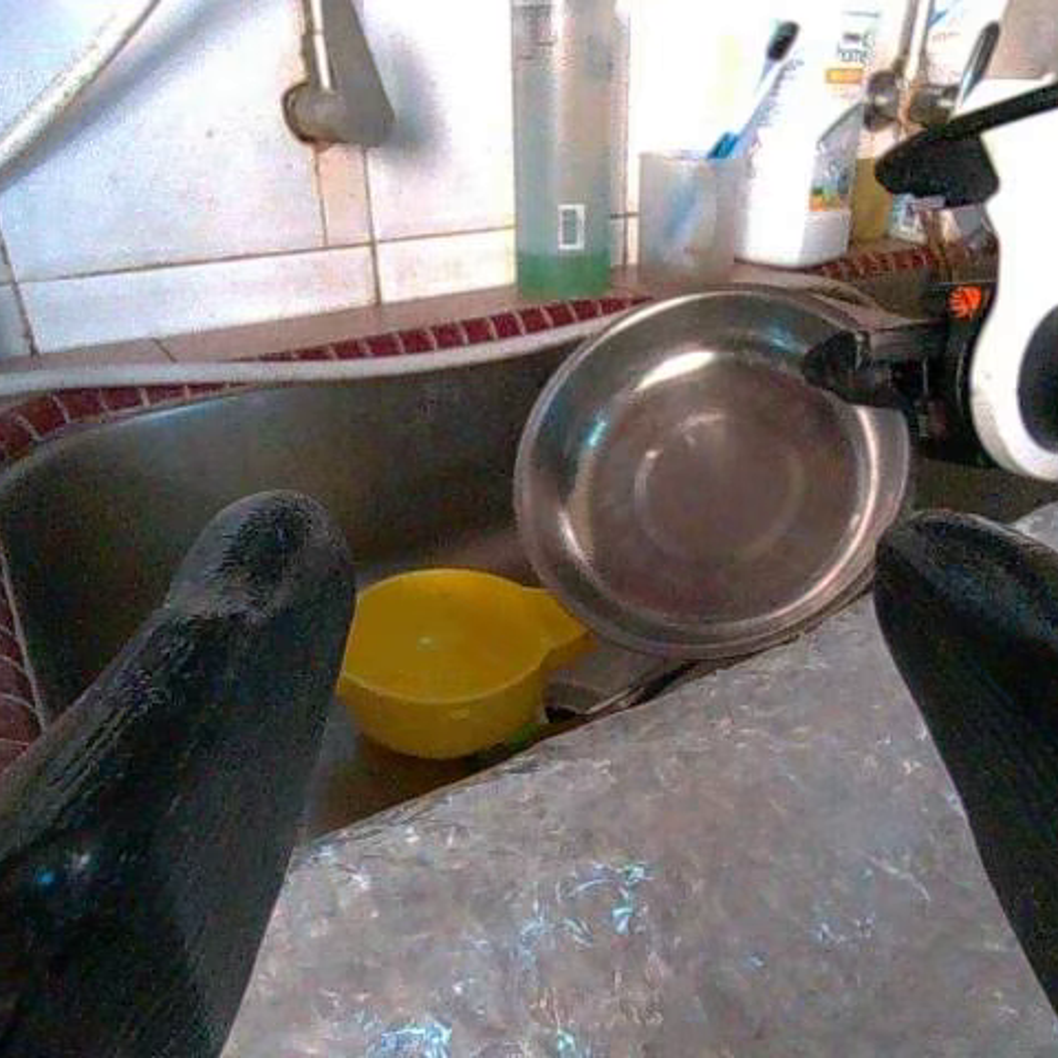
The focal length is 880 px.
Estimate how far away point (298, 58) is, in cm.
46.8
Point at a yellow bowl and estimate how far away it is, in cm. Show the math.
Position in the image: (452, 649)
Opposite edges: (441, 758), (485, 573)
Size in pixels = sqrt((485 - 441)**2 + (758 - 573)**2) = 190 px
Physical size ~ 9.5 cm
Depth = focal length * physical size / size in pixels = 880 * 9.5 / 190 = 44.0 cm
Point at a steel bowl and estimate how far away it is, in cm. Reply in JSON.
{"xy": [706, 501], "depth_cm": 38.9}
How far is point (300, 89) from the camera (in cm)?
46.5
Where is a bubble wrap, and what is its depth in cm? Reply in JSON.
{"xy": [730, 869], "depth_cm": 14.0}
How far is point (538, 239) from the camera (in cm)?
53.9
